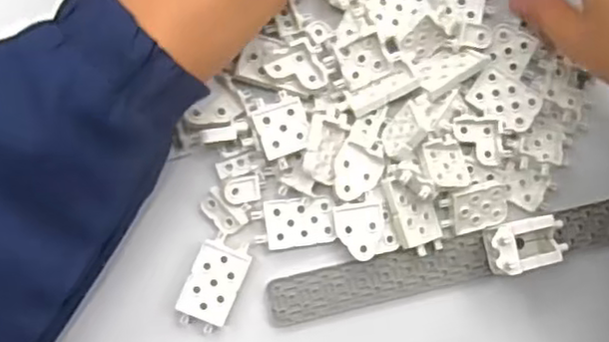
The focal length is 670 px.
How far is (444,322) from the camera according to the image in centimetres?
35.8

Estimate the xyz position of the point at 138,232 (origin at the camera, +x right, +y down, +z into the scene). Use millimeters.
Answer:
(-84, 33, 356)

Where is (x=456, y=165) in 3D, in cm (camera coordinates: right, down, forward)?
(8.2, -0.3, 34.9)

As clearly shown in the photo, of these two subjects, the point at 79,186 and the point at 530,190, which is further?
the point at 530,190

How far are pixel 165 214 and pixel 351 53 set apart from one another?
0.418 ft

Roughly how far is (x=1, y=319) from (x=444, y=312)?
21.3cm

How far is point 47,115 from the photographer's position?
0.278 metres

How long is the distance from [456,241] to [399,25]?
0.120m

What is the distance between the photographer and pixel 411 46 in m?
0.357

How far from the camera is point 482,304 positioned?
35.6 centimetres

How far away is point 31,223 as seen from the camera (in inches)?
11.22

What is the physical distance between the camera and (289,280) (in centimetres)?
35.1

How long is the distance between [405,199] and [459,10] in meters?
0.109

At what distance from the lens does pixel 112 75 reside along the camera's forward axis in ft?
0.920

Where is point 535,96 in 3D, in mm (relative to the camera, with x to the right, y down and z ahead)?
(127, -40, 357)

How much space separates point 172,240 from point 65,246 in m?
0.074

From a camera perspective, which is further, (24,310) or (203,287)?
(203,287)

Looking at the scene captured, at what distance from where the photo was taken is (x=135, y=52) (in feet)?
0.930

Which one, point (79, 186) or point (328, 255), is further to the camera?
point (328, 255)

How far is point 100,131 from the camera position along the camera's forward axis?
285mm

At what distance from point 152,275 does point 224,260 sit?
40 mm
